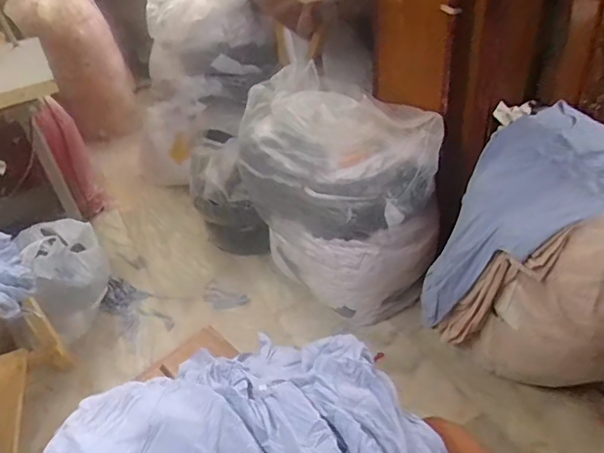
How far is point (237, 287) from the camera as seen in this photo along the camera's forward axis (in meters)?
1.653

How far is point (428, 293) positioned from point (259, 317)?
0.543m

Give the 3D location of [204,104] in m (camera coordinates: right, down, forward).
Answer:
(-0.374, -0.466, 1.863)

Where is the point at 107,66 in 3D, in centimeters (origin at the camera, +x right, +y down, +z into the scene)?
(-92.6, -76.2, 231.4)

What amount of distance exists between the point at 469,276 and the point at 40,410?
1160 millimetres

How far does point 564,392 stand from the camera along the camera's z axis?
1.214 metres

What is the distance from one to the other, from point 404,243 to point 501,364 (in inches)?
15.57

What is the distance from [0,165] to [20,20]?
1.082 m

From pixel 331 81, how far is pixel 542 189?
0.686 m

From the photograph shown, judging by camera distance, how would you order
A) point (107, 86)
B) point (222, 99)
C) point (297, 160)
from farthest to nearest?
point (107, 86) > point (222, 99) > point (297, 160)

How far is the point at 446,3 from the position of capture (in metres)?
1.148

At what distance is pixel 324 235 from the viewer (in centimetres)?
135.2

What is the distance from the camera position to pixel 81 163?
6.723ft

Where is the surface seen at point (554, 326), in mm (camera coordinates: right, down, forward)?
(539, 213, 1042)

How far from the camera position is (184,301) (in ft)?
5.319

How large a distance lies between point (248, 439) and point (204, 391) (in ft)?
0.276

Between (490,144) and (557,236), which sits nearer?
(557,236)

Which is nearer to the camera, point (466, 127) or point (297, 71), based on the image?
point (466, 127)

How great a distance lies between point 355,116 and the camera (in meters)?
1.259

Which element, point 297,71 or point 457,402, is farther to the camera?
point 297,71

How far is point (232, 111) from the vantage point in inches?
72.60

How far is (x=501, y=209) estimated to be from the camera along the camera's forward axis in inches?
43.83

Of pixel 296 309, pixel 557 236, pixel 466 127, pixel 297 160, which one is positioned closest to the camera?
pixel 557 236
